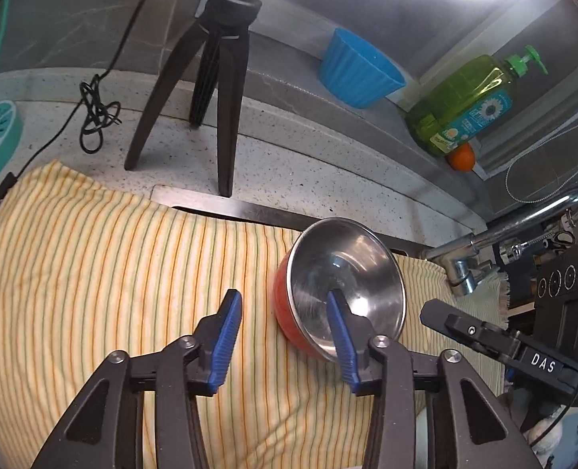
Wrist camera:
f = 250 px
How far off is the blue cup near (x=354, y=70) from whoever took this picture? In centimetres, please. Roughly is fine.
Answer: 22cm
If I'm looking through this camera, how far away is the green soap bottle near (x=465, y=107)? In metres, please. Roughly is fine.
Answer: 0.24m
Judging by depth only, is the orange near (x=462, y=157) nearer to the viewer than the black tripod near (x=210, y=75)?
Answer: no
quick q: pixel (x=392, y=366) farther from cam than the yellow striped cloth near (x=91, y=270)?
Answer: no
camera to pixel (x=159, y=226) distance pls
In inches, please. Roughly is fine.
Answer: 7in
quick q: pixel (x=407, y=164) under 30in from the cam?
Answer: yes
